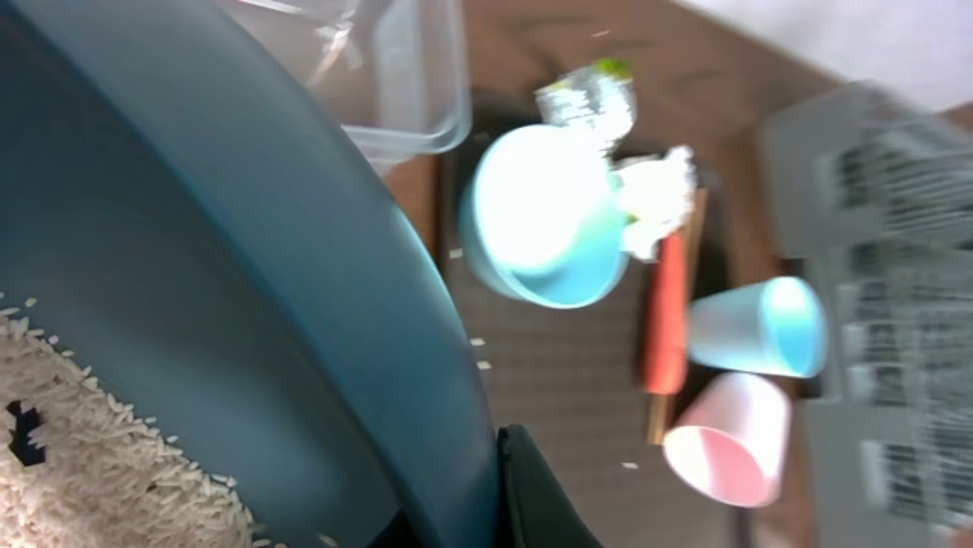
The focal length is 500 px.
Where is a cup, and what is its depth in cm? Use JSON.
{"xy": [721, 417], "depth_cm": 37.0}
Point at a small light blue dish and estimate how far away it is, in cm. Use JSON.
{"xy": [541, 218], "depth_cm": 35.8}
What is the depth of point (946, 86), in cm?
75.3
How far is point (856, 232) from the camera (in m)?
0.476
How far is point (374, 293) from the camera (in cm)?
6.3
